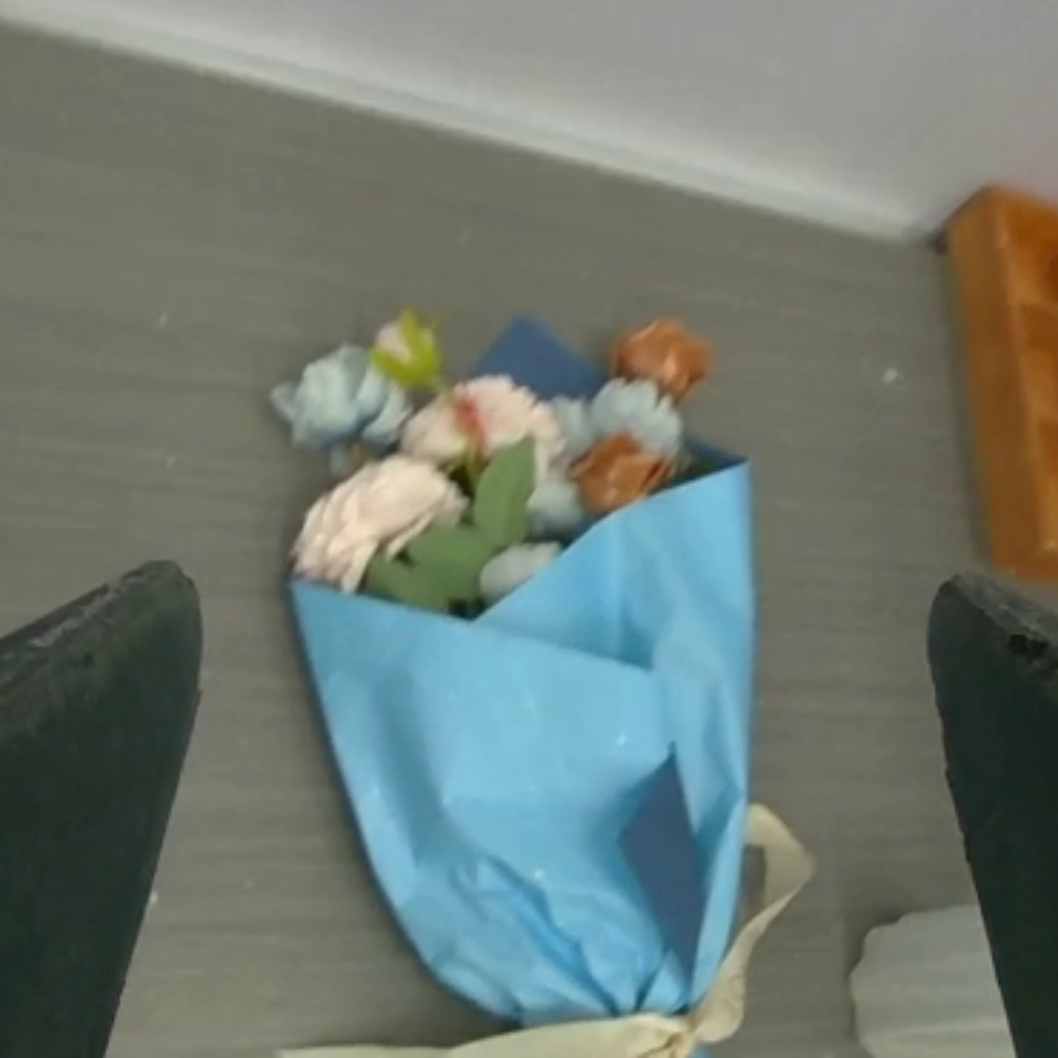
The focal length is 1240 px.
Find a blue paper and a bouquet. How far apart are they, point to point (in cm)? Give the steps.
Blue paper: pixel (533, 724), depth ≈ 50.1 cm
Bouquet: pixel (524, 596), depth ≈ 52.7 cm
Difference in the image plane ≈ 4.9 cm
Depth difference = 52.7 − 50.1 = 2.6 cm
Straight-line distance = √(difference in the image plane² + depth difference²) = √(4.9² + 2.6²) = 5.5 cm
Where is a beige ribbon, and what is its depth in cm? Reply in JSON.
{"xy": [619, 1053], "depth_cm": 47.1}
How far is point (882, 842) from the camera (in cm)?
63.4
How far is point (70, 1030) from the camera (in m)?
0.109
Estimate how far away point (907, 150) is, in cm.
78.7
